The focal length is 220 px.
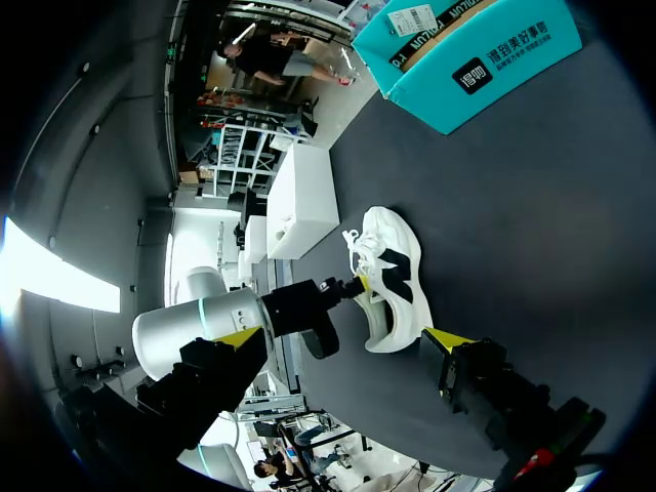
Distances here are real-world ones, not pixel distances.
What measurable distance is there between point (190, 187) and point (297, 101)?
10.792 feet

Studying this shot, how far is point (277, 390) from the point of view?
6.852 feet

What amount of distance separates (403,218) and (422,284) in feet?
0.46

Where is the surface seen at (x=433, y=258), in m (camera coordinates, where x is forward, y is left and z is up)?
(0.363, -0.160, -0.011)

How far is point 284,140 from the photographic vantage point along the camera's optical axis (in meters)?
3.18

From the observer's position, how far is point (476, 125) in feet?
0.89

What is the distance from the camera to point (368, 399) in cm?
49.2

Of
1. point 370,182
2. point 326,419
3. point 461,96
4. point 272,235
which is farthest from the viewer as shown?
point 326,419

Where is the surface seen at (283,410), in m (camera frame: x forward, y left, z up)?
(1.739, 0.628, -1.649)

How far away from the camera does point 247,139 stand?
3535 millimetres

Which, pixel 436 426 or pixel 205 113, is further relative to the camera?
pixel 205 113

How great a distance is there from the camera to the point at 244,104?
2.48 metres

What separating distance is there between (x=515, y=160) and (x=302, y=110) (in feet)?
12.21

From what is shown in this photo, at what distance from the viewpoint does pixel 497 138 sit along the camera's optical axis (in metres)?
0.24

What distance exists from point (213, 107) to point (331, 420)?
4.20 meters

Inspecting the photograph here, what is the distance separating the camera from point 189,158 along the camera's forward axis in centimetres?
270.0

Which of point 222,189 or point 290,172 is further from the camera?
point 222,189

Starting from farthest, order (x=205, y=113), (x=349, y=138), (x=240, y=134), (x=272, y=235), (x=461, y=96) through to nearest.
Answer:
(x=240, y=134), (x=205, y=113), (x=272, y=235), (x=349, y=138), (x=461, y=96)

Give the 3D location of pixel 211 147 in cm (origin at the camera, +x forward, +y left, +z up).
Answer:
(287.9, 227.6, 181.8)

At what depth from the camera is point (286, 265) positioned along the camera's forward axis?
3.602 feet

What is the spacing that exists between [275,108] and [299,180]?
10.367 feet

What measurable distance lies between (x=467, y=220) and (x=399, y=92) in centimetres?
22.4
